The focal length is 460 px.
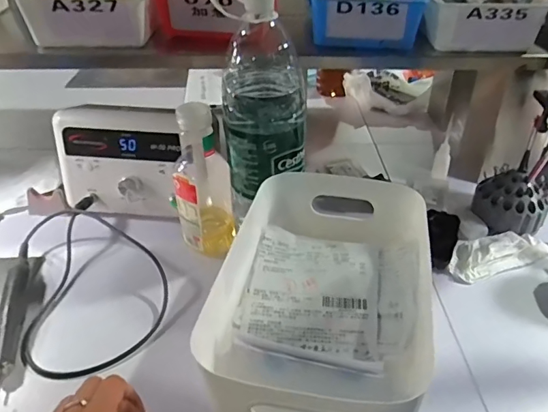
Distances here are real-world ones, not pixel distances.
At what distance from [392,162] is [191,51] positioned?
15.32 inches

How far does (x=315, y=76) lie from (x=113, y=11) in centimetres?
56.2

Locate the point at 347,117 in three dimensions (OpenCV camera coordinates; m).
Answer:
(0.158, -0.187, 0.961)

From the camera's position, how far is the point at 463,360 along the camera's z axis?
48.4 centimetres

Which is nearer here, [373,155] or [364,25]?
[364,25]

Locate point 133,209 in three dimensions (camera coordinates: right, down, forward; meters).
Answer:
(-0.200, 0.005, 0.680)

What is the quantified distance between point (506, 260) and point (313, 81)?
0.620 m

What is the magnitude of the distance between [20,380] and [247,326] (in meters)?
0.232

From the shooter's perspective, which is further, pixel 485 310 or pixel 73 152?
pixel 73 152

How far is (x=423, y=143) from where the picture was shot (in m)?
0.847

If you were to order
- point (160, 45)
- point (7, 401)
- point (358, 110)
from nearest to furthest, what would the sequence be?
point (7, 401) → point (160, 45) → point (358, 110)

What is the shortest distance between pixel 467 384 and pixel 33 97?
1.004m

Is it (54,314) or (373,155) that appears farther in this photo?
(373,155)

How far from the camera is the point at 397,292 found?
1.670 ft

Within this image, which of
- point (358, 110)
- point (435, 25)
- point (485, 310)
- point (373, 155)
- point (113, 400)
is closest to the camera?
point (113, 400)

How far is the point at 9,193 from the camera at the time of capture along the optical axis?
0.745 meters

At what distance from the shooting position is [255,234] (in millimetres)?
556

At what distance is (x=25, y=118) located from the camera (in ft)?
3.248

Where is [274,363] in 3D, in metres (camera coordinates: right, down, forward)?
(0.001, 0.163, 0.480)

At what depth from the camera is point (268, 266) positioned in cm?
54.9

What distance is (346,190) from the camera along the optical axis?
581mm

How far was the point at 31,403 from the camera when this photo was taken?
46.6 centimetres

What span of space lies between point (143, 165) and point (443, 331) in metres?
0.446
